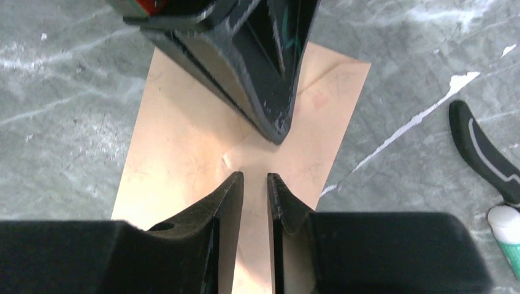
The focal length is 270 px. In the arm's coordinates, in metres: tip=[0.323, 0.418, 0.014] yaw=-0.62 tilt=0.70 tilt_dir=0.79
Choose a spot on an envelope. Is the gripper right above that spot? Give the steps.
Envelope: at (195, 143)
Spot straight below the gripper: (253, 176)
Offset right in the image ~ -0.032 m
Offset up in the image ~ 0.020 m
Image right, in the arm's axes = (cos(yaw), sin(yaw)) = (cos(-0.62), sin(-0.62)) = (0.814, -0.581)
Image up, in the arm's axes = (-sin(yaw), cos(yaw)) = (0.581, 0.814)
Move = offset right * image right + offset up * image up = -0.032 * (0.814, -0.581) + 0.020 * (0.581, 0.814) = (-0.014, 0.035) m
Target = tip + move = (0.323, 0.418) + (-0.014, 0.035) = (0.309, 0.453) m
Distance to move = sqrt((-0.014)**2 + 0.035**2) = 0.038 m
Lined up (within 0.02 m)? 0.038 >= 0.02, so no
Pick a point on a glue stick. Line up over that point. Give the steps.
Glue stick: at (503, 215)
Spot straight below the gripper: (253, 176)
Offset right in the image ~ 0.168 m
Offset up in the image ~ -0.035 m
Image right, in the arm's axes = (cos(yaw), sin(yaw)) = (cos(-0.62), sin(-0.62)) = (0.814, -0.581)
Image up, in the arm's axes = (-sin(yaw), cos(yaw)) = (0.581, 0.814)
Move = offset right * image right + offset up * image up = 0.168 * (0.814, -0.581) + (-0.035) * (0.581, 0.814) = (0.116, -0.126) m
Target = tip + move = (0.323, 0.418) + (0.116, -0.126) = (0.439, 0.292) m
Distance to move = sqrt(0.116**2 + (-0.126)**2) = 0.171 m
Already lined up (within 0.02 m)? 0.171 >= 0.02, so no
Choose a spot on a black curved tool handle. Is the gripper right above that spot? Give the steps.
Black curved tool handle: at (488, 162)
Spot straight below the gripper: (253, 176)
Offset right in the image ~ 0.149 m
Offset up in the image ~ 0.003 m
Image right, in the arm's axes = (cos(yaw), sin(yaw)) = (cos(-0.62), sin(-0.62)) = (0.814, -0.581)
Image up, in the arm's axes = (-sin(yaw), cos(yaw)) = (0.581, 0.814)
Move = offset right * image right + offset up * image up = 0.149 * (0.814, -0.581) + 0.003 * (0.581, 0.814) = (0.123, -0.084) m
Target = tip + move = (0.323, 0.418) + (0.123, -0.084) = (0.446, 0.334) m
Distance to move = sqrt(0.123**2 + (-0.084)**2) = 0.149 m
Lined up (within 0.02 m)? 0.149 >= 0.02, so no
